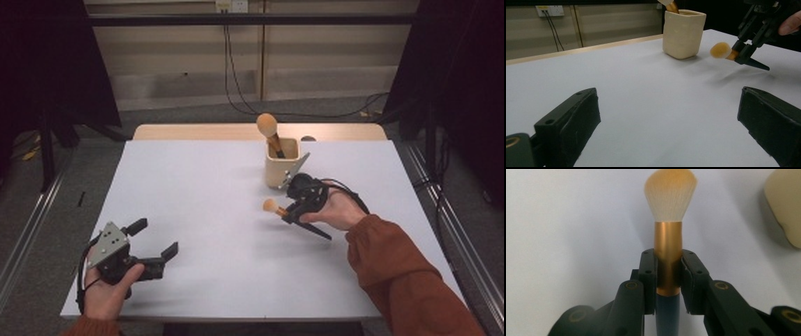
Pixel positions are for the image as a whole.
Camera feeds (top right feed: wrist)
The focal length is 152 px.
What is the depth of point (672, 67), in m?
0.36
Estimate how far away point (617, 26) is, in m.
1.54
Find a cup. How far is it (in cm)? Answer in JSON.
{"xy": [683, 32], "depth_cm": 35.1}
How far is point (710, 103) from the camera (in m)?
0.25
